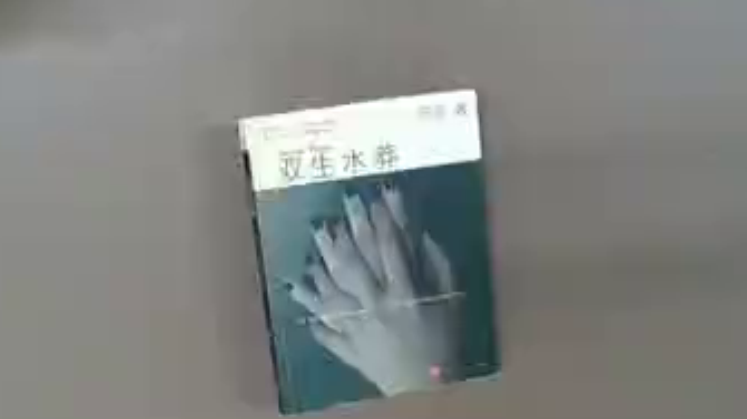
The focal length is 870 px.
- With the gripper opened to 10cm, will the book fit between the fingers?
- No.
